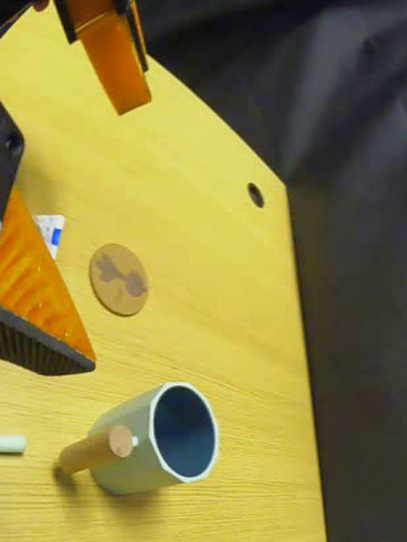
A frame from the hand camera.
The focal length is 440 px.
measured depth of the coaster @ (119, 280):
438 mm
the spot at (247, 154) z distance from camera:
885 mm
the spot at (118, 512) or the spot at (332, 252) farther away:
the spot at (332, 252)
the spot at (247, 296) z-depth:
641 mm
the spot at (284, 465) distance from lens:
530 mm
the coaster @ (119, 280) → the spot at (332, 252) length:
509 mm
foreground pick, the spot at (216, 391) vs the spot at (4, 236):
the spot at (4, 236)
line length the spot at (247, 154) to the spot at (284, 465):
631 mm
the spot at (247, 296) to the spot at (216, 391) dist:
196 mm
